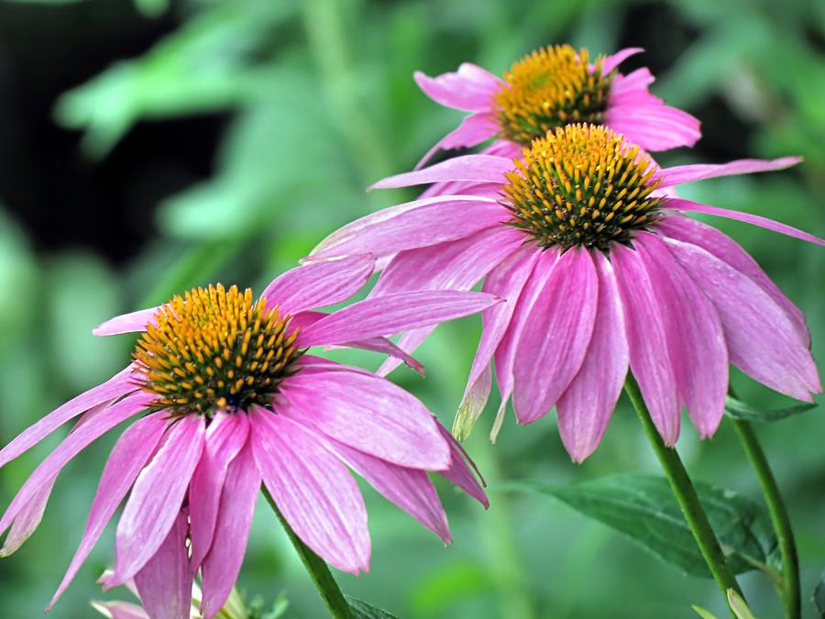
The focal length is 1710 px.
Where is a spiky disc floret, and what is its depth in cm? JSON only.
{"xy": [214, 350], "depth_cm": 33.4}
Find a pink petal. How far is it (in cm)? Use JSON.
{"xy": [597, 372], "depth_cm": 31.3}
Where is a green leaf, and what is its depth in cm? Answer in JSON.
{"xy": [669, 524], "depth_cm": 37.7}
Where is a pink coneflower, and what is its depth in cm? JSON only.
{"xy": [555, 103], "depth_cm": 39.9}
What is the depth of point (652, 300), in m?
0.319
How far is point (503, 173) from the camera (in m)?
0.358
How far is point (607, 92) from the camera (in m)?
0.406
